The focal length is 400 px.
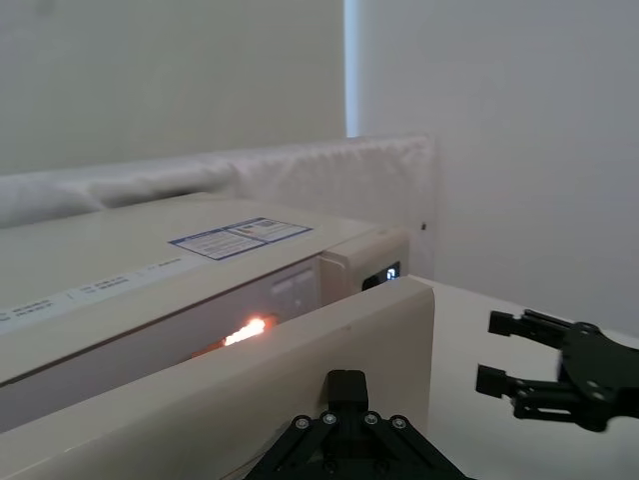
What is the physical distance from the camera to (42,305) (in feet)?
0.638

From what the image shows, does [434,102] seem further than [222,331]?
Yes

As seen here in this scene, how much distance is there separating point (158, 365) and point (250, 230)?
15.3 cm

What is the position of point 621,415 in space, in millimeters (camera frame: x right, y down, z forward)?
(183, 108, 241)

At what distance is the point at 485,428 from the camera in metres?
0.428

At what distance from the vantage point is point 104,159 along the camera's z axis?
52.1 cm

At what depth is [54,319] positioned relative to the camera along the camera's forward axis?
7.09 inches

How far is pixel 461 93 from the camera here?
0.804 meters

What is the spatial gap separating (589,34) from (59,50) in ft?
2.598

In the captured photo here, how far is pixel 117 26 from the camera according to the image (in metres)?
0.508

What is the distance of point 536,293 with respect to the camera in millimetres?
820

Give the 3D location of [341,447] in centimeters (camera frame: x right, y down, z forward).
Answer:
(0.7, 7.1, 13.6)

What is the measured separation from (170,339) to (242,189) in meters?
0.379

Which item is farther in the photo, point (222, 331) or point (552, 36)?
point (552, 36)

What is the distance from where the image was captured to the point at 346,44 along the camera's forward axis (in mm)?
887

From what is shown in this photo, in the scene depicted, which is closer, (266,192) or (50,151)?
(50,151)

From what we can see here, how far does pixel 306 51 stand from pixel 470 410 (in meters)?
0.696
